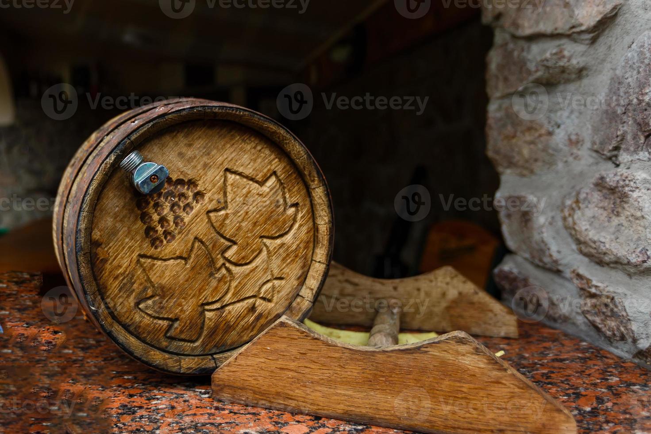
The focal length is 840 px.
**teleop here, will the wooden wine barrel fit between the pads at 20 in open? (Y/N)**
Y

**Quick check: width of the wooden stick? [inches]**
About 1.0 in across.

